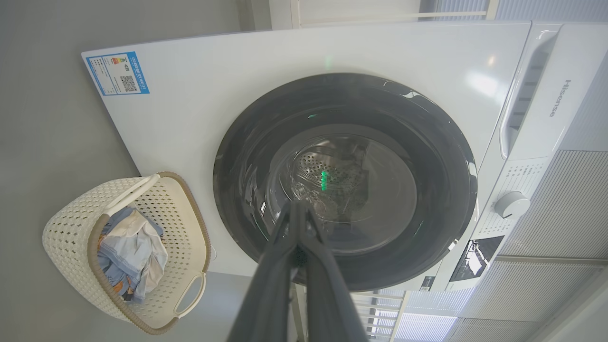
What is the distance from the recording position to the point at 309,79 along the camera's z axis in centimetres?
31.8

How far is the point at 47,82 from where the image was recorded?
34.7 centimetres

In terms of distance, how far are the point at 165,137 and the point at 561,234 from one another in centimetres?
189.9

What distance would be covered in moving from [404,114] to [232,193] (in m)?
0.318

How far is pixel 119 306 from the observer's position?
1.102 ft

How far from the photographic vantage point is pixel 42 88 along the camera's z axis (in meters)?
0.340

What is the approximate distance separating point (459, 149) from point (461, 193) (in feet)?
0.262

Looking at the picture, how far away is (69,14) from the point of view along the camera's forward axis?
0.372 meters

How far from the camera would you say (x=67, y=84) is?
1.233ft

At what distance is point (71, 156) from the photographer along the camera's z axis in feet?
1.264

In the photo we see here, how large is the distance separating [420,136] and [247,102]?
0.872 feet

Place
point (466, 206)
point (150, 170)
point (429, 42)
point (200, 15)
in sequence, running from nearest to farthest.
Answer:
point (429, 42) → point (466, 206) → point (150, 170) → point (200, 15)

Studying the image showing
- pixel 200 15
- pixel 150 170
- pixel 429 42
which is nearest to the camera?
pixel 429 42

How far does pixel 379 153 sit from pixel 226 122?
27.1 cm

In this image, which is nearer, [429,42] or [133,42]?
[429,42]

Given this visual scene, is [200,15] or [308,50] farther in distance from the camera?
[200,15]

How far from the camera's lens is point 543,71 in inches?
11.34

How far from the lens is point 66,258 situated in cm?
32.5

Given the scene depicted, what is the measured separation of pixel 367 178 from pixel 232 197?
0.865ft

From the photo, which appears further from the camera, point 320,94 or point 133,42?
point 133,42

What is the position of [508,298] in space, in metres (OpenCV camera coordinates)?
(1.405, 0.908, 1.510)

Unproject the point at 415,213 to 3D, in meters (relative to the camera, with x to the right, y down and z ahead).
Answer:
(0.211, 0.090, 0.430)

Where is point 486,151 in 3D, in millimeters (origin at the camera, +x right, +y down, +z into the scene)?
(285, -20, 354)
